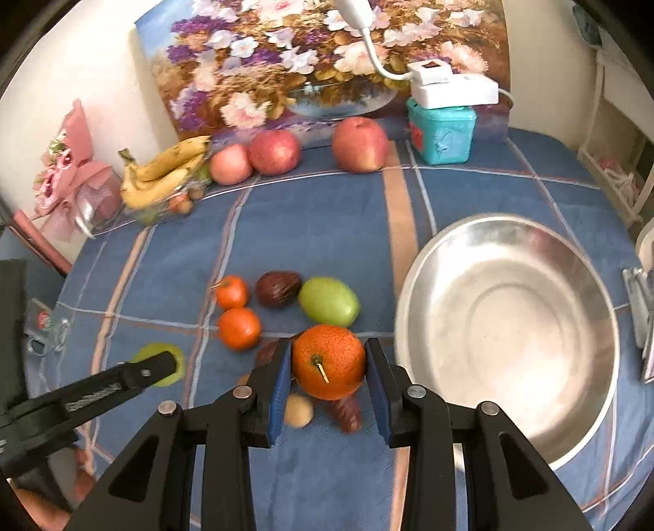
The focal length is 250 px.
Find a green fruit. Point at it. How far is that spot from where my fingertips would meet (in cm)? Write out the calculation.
Where the fingertips would meet: pixel (327, 349), depth: about 12.9 cm
Green fruit: pixel (328, 301), depth: about 19.2 cm
Ahead = object depth - fingertip depth = 19.2 - 12.9 = 6.3 cm
Right of the fingertips: about 0.1 cm
Down from the fingertips: about -2.0 cm
Total distance = sqrt(ahead^2 + right^2 + down^2) = sqrt(6.3^2 + 0.1^2 + (-2.0)^2) = 6.6 cm
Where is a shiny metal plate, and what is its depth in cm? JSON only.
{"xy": [505, 316], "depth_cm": 17.9}
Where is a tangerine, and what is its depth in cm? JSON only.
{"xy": [328, 354], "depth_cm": 10.3}
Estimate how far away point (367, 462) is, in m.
0.15
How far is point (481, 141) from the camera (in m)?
0.31
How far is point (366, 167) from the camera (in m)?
0.29
